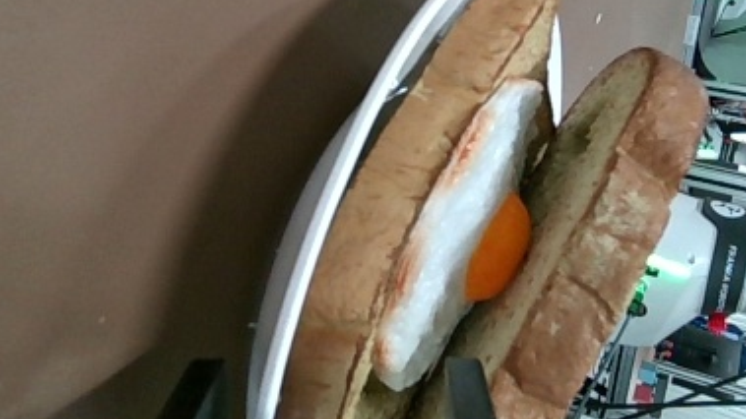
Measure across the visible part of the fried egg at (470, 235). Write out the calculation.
Physical size ≈ 9.1 cm
Edge pixels: (398, 389), (541, 86)
Size in pixels = sqrt((541 - 398)^2 + (389 - 86)^2) = 335 px
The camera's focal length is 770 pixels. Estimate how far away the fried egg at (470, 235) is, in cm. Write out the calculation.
Distance = focal length * physical size / size in pixels = 770 * 9.1 / 335 = 20.9 cm
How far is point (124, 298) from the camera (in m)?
0.145
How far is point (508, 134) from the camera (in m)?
0.200
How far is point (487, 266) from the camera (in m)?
0.203
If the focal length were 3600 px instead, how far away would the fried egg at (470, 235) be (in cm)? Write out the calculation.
Distance = focal length * physical size / size in pixels = 3600 * 9.1 / 335 = 97.8 cm
